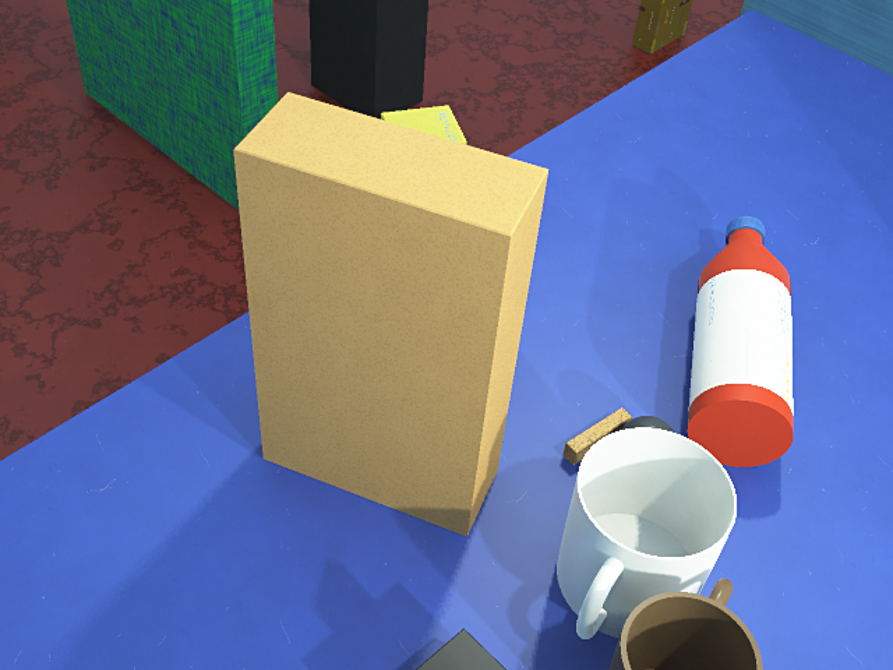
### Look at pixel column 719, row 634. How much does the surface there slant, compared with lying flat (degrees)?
89

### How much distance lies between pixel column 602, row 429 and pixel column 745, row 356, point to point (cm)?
11

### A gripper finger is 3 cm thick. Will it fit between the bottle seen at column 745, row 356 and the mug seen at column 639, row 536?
Yes

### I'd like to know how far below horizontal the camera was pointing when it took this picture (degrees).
46

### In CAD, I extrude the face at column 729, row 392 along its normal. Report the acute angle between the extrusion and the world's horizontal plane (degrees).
64

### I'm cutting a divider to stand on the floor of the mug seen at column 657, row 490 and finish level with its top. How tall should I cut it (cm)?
9

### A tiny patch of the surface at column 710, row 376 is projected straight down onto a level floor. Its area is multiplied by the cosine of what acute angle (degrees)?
50

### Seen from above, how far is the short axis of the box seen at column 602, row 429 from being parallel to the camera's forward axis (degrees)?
38

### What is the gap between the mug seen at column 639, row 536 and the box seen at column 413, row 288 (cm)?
6

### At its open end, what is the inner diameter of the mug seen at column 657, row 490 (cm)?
9

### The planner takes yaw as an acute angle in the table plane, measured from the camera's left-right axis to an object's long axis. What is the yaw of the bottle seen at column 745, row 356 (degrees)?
78

